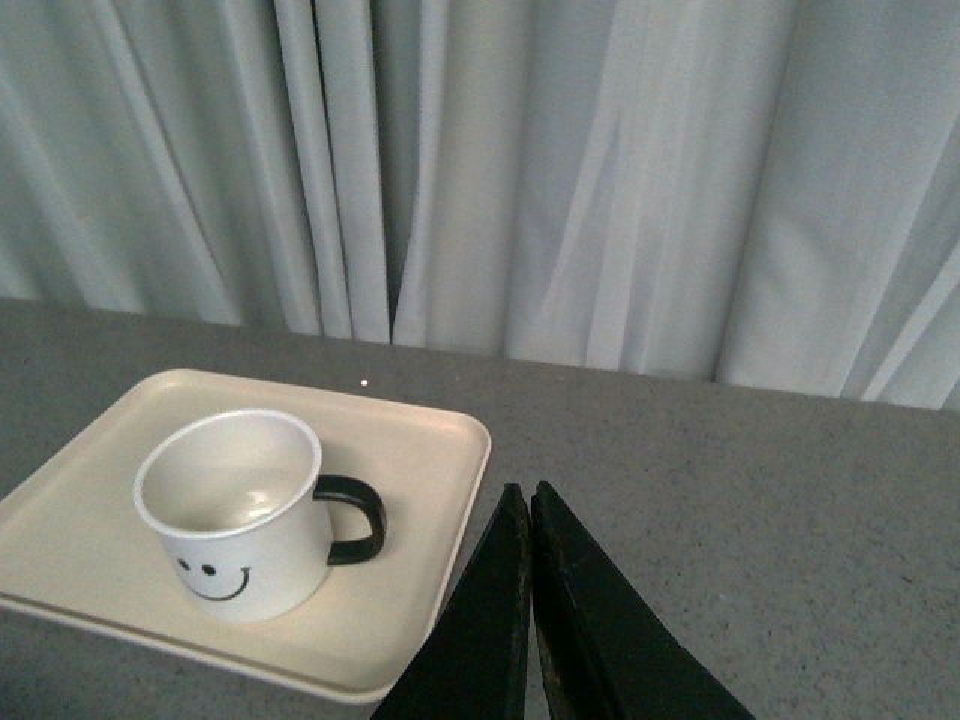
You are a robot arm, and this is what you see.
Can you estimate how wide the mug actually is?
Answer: Maybe 0.087 metres.
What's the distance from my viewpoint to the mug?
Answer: The depth is 0.377 metres.
